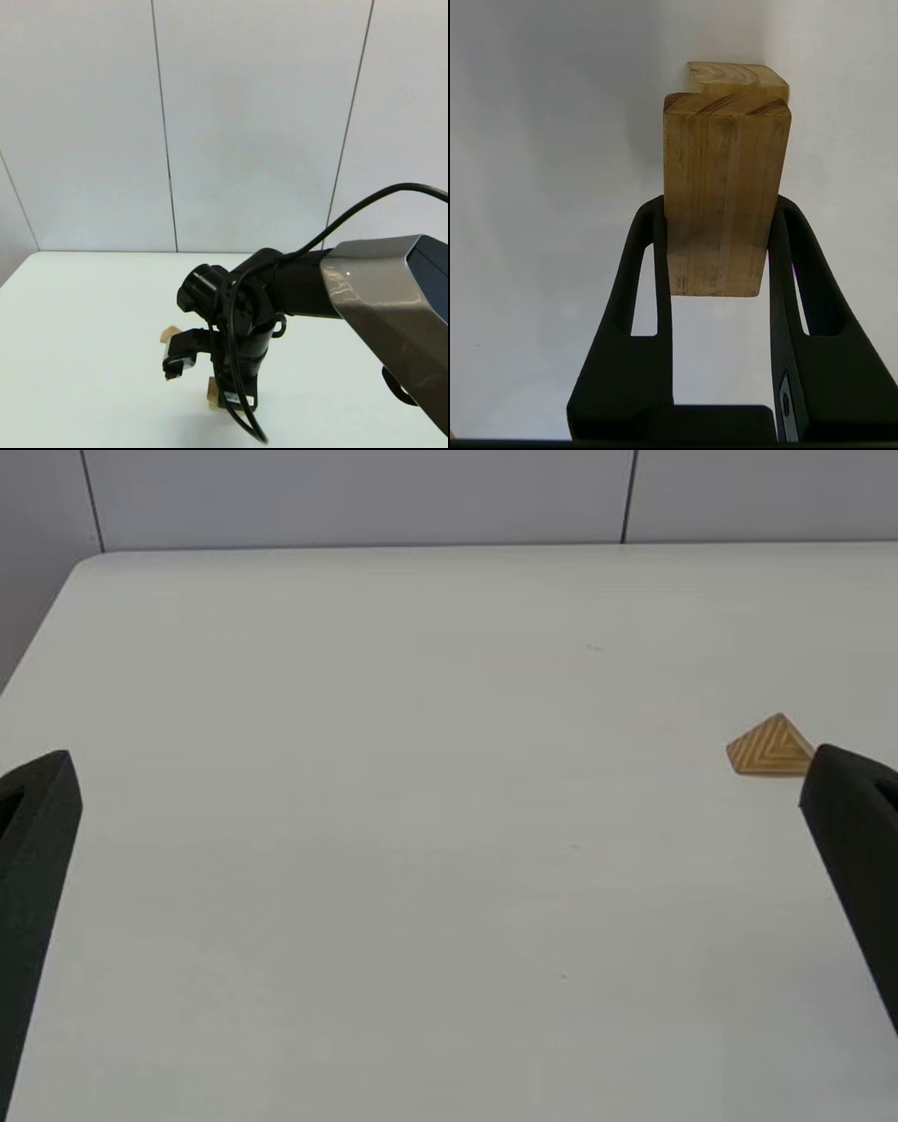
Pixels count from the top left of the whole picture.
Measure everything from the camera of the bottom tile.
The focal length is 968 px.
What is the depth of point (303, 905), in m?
0.446
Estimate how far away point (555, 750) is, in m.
0.532
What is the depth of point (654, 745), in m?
0.535
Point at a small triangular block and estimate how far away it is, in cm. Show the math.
Location: (768, 748)
Endpoints: (740, 775), (804, 736)
Apparent span = √((804 - 740)² + (775 - 736)²) = 75 px
Physical span ≈ 3.9 cm
Distance from the camera = focal length · physical span / apparent span = 968 · 3.9 / 75 = 50.3 cm
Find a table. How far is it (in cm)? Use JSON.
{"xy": [386, 943], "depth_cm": 42.8}
